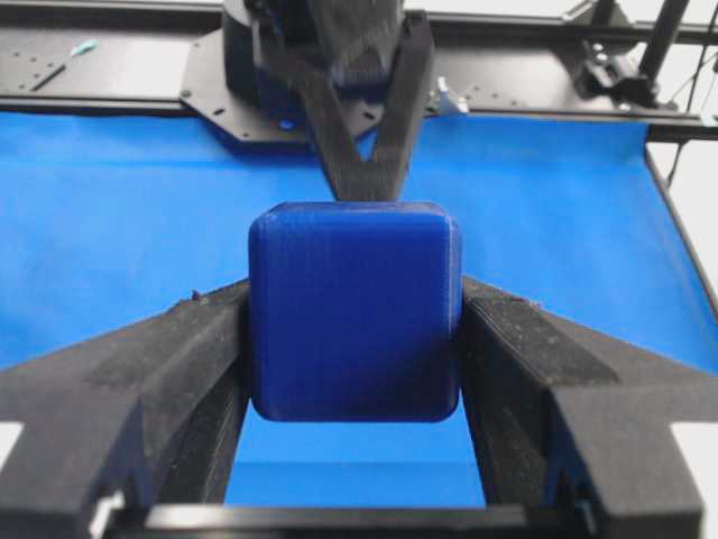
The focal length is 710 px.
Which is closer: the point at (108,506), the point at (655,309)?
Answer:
Going with the point at (108,506).
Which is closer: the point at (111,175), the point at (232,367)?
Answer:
Going with the point at (232,367).
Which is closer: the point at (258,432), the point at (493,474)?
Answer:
Going with the point at (493,474).
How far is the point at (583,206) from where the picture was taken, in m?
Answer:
Maybe 0.58 meters.
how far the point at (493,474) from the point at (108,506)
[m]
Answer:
Roughly 0.07 meters.
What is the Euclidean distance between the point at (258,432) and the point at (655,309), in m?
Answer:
0.30 meters
